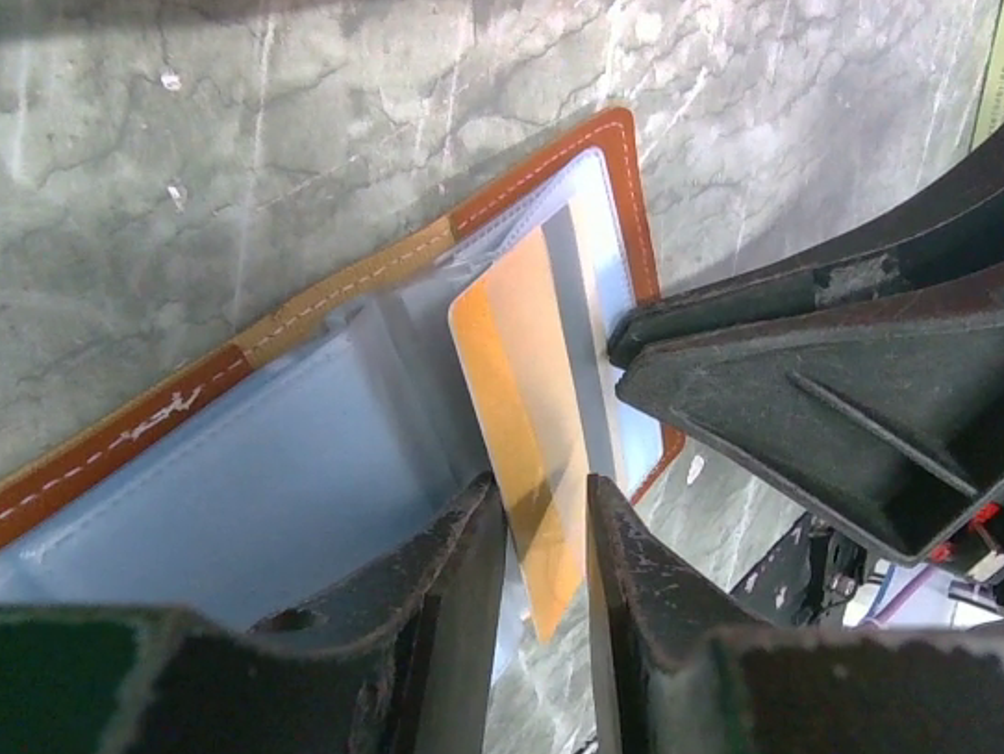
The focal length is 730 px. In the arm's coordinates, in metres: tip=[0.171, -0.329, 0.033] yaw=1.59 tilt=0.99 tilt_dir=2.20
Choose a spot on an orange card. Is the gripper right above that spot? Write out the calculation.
Orange card: pixel (527, 412)
Going straight down, the gripper lands at: (549, 484)
Error right in the image ≈ -0.006 m
Error up in the image ≈ 0.018 m
Image right, in the arm's axes = (cos(yaw), sin(yaw)) = (cos(1.59), sin(1.59)) = (-0.019, 1.000)
Image up, in the arm's axes = (-sin(yaw), cos(yaw)) = (-1.000, -0.019)
Move = error right · image right + error up · image up = -0.006 · (-0.019, 1.000) + 0.018 · (-1.000, -0.019) = (-0.018, -0.006) m
Target = tip + move = (0.171, -0.329) + (-0.018, -0.006) = (0.153, -0.335) m
Distance to move = √((-0.018)² + (-0.006)²) = 0.019 m
Lined up (within 0.02 m)? 0.019 < 0.02, so yes
